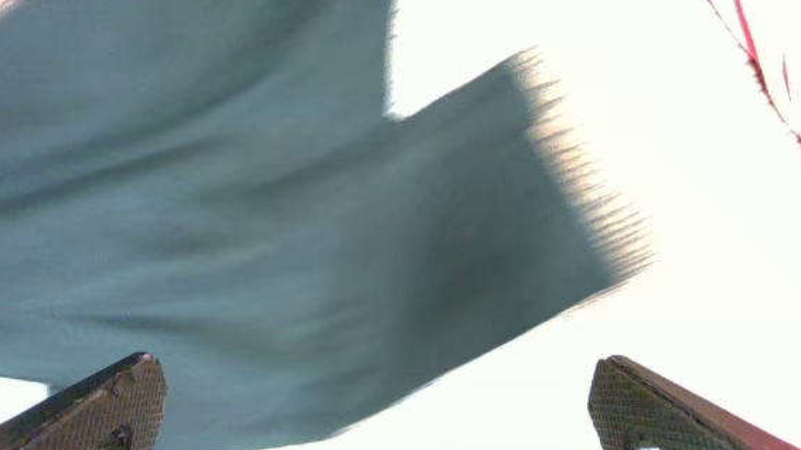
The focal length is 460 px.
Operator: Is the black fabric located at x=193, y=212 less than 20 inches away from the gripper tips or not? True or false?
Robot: true
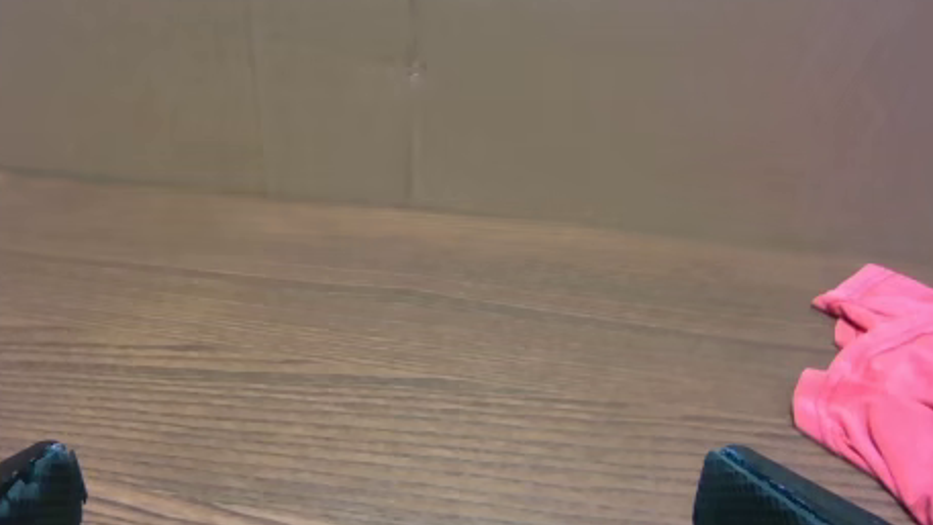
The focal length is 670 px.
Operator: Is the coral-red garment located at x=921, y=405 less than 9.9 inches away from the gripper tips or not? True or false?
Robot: false
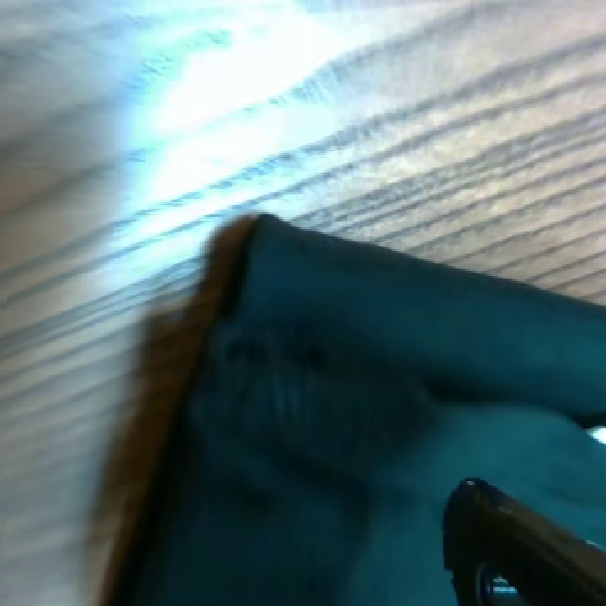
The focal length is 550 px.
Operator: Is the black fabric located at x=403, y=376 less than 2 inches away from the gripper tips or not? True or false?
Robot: false
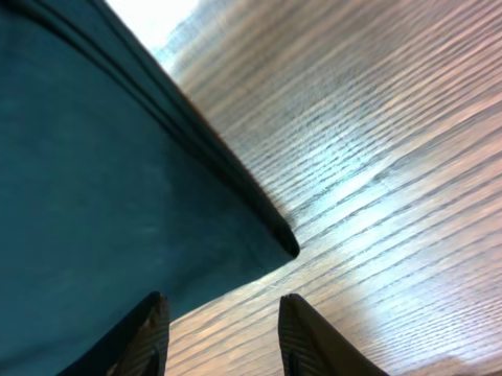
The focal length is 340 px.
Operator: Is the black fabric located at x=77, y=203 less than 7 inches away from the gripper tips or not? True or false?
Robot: true
